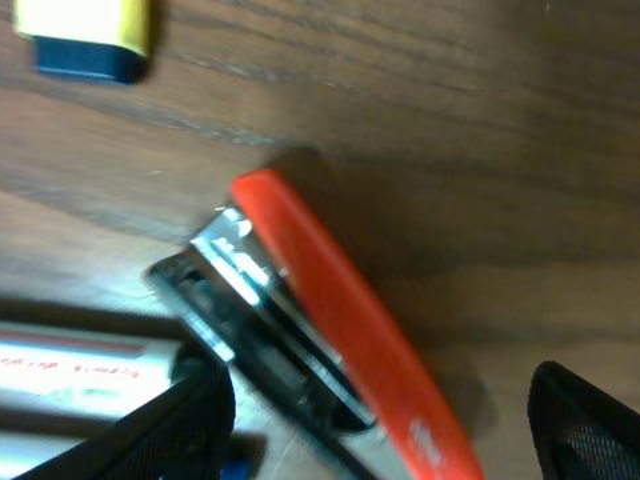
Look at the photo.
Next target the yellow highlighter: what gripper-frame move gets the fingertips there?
68 mm left, 73 mm up, 39 mm forward
